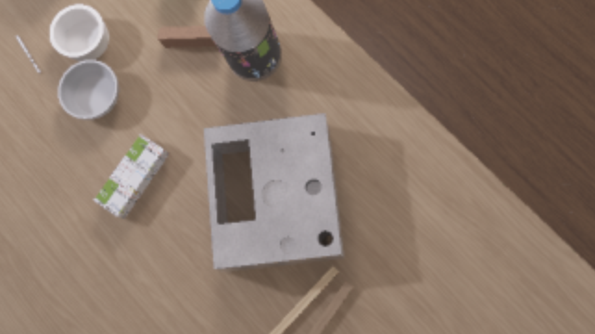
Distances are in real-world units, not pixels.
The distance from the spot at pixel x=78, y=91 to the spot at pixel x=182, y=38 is 0.15 m.
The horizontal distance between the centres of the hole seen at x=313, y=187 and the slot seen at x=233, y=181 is 0.09 m.
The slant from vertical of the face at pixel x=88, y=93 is 89 degrees.
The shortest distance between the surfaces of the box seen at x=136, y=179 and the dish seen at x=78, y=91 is 0.05 m.
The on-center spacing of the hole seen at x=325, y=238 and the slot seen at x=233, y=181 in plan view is 0.12 m.
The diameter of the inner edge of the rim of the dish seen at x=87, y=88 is 0.07 m.
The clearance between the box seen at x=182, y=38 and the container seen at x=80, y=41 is 0.07 m.
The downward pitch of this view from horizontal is 78 degrees.
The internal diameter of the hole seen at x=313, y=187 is 0.02 m.
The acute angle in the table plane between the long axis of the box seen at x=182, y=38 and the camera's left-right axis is 0 degrees.
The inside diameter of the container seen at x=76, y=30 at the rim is 0.06 m.
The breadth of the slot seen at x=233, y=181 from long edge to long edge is 0.04 m.
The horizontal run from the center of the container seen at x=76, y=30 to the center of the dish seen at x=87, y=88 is 0.08 m.
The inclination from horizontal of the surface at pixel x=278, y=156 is 1 degree.
